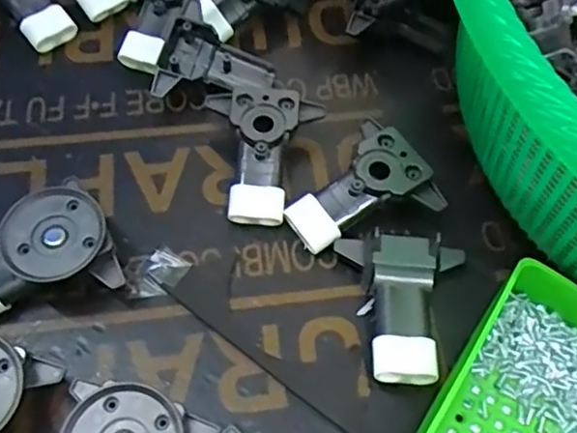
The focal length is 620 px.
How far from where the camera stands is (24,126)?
32.0 centimetres

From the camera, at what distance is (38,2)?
340mm

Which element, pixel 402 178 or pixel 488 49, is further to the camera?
pixel 402 178

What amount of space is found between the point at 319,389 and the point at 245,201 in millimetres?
91

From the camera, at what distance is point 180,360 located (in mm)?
262

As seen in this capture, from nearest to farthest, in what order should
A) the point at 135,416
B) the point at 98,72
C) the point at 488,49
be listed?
1. the point at 488,49
2. the point at 135,416
3. the point at 98,72

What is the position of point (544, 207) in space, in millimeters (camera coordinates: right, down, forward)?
(104, -4, 252)

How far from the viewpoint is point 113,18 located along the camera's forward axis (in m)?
0.356

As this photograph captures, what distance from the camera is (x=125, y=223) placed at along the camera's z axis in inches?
11.54

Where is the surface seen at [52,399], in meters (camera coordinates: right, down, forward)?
(-0.096, 0.074, 0.251)

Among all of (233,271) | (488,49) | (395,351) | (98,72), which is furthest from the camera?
(98,72)

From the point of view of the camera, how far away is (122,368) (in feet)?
0.855

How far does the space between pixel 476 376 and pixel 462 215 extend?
0.279ft

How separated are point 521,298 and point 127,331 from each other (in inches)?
6.63

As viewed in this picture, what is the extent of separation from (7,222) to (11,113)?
9.0 centimetres

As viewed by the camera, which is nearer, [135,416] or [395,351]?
[135,416]

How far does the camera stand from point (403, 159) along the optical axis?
28.7 centimetres

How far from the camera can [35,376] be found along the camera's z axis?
237mm

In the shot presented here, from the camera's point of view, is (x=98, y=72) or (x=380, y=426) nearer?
(x=380, y=426)

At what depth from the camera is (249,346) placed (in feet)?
0.873

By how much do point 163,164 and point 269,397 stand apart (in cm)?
12.6

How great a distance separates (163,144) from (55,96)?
0.068 metres

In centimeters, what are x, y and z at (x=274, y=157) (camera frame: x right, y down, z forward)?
(-0.7, -2.8, 29.6)
